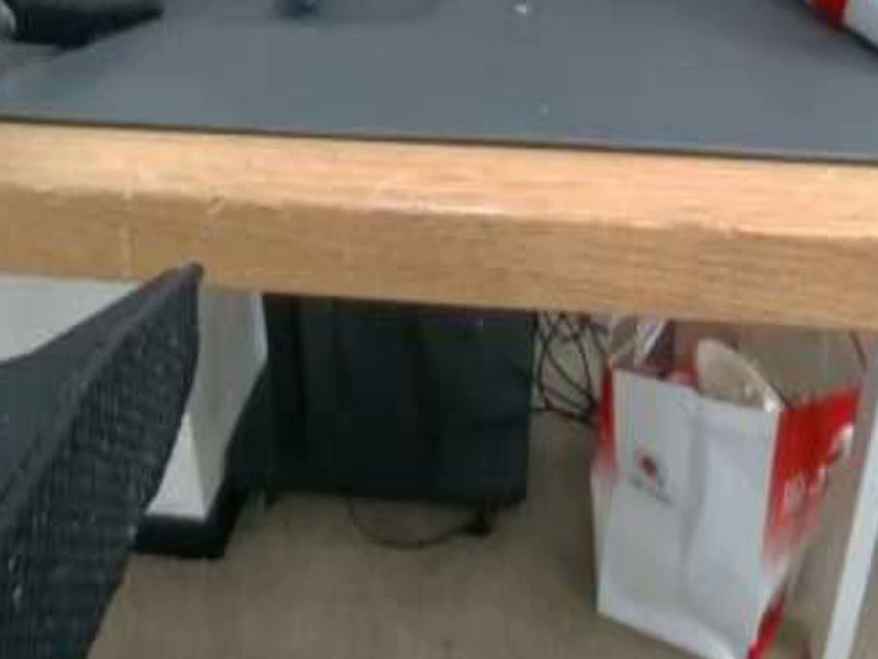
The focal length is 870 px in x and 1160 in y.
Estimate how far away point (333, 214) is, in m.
0.232
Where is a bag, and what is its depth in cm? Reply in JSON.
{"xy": [708, 489], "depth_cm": 103.0}
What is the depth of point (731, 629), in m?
1.087
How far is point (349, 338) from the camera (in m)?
1.451
